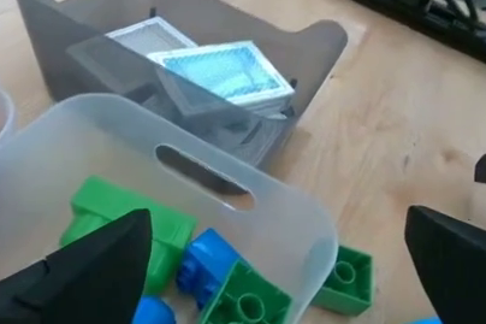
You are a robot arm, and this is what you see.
Spin the picture a full turn in its own plane. Which side of the blue brick at 211,255 is the green brick at 345,294 on then, right or left?
Answer:
Right
Suppose a calibration error shifted a marker from the green brick at 345,294 to the blue brick at 211,255. In which direction is the shift, left or right?
Answer:
Left
